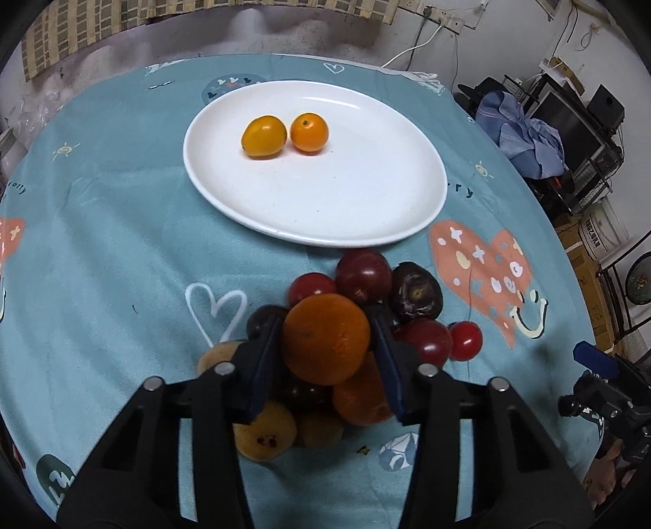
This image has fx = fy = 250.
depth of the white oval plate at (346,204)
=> 8.2 inches.
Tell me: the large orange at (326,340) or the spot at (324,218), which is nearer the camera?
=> The large orange at (326,340).
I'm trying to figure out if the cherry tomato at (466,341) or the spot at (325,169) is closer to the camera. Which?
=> The cherry tomato at (466,341).
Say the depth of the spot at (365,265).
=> 6.0 inches.
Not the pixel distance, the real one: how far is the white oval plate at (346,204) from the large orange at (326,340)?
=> 5.4 inches.
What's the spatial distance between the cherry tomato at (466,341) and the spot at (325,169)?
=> 7.5 inches.
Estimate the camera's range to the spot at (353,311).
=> 4.3 inches.
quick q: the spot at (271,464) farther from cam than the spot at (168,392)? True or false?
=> True.
